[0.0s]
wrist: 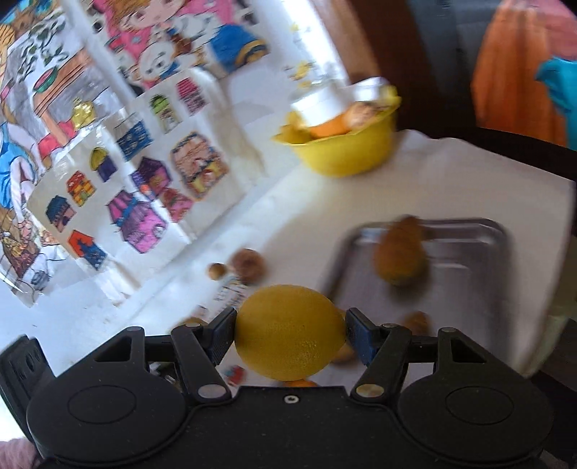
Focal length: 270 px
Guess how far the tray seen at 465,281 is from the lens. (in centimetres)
21.8
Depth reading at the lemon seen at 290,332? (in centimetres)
11.6
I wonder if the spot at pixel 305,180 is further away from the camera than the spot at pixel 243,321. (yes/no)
yes
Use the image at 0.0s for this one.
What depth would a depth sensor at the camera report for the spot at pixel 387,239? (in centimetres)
24.3
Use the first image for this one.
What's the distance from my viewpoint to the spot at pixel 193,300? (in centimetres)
39.6
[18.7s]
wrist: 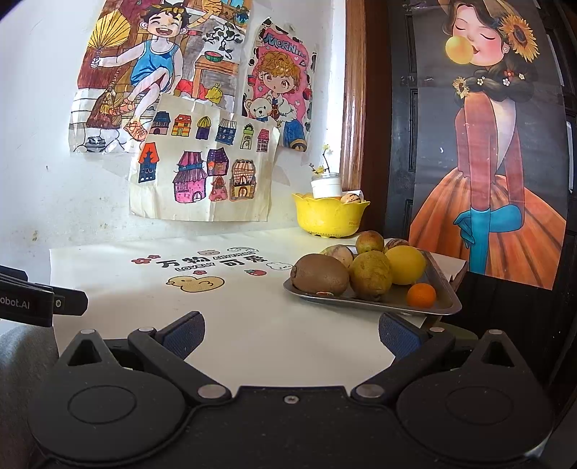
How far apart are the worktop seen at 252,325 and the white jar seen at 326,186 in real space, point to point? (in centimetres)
51.1
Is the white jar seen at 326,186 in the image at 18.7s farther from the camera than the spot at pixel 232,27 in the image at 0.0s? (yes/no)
yes
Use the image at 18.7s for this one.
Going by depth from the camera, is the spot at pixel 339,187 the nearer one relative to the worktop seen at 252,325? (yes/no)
no
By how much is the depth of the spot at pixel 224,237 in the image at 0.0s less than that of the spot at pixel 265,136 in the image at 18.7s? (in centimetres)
17.3
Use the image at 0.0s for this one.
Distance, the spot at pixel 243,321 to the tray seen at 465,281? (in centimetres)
21.2
